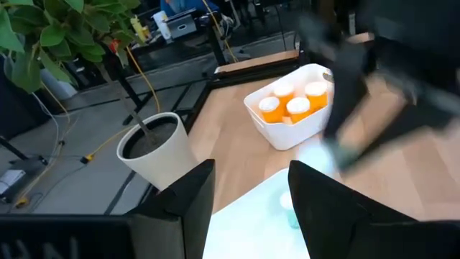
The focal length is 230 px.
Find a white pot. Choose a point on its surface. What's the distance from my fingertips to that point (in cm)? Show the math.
Where the fingertips would meet: at (253, 172), depth ≈ 11.0 cm
White pot: at (162, 165), depth ≈ 42.1 cm
Forward = object depth - fingertip depth = 42.1 - 11.0 = 31.1 cm
Right of the fingertips ≈ -13.7 cm
Down from the fingertips ≈ 4.2 cm
Distance = sqrt(forward^2 + right^2 + down^2) = sqrt(31.1^2 + (-13.7)^2 + 4.2^2) = 34.2 cm
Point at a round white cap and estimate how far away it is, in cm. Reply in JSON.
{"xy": [269, 103], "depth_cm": 50.8}
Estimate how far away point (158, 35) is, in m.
2.085
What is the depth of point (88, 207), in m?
1.935
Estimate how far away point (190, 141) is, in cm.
62.9
